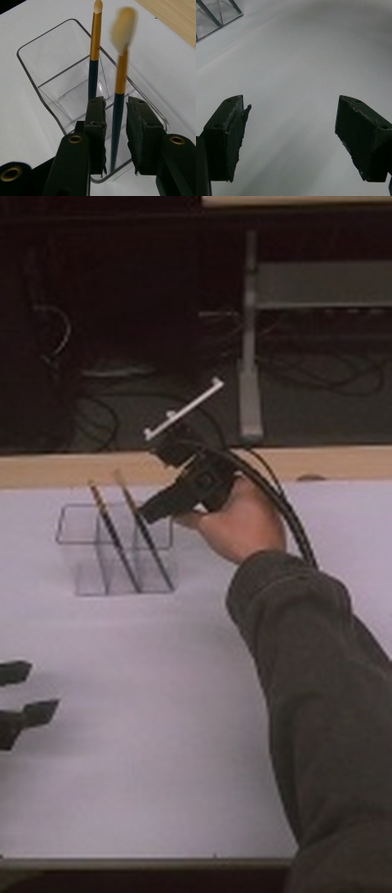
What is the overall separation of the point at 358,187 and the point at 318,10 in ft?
0.853

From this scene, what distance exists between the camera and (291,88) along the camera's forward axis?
0.211 meters

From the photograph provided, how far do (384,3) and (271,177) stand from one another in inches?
13.54

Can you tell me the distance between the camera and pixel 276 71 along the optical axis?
222 millimetres

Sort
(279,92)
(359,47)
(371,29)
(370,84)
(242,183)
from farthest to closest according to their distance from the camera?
(371,29) → (359,47) → (370,84) → (279,92) → (242,183)

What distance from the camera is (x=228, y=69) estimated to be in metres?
0.213

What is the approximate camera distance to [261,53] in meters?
0.234

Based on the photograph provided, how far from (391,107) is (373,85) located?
31mm

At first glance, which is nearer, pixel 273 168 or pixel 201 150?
pixel 201 150

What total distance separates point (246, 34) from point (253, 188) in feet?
0.631

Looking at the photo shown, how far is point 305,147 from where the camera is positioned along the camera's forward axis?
0.578ft

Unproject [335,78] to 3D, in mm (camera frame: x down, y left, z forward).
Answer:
(-24, -49, 229)

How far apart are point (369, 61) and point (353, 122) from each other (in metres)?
0.187

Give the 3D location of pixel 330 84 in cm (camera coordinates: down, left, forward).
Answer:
(-1.6, -4.2, 22.3)

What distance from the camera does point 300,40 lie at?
0.257 meters

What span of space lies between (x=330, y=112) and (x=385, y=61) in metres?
0.117

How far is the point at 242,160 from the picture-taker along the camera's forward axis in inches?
6.31

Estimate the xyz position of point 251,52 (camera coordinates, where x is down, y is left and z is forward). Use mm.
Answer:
(-58, 55, 233)

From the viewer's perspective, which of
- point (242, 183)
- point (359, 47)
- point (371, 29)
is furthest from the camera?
point (371, 29)

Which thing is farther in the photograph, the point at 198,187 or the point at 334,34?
the point at 334,34

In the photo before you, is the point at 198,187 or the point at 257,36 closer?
the point at 198,187

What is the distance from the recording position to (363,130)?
83mm

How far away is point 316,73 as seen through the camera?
0.228 metres
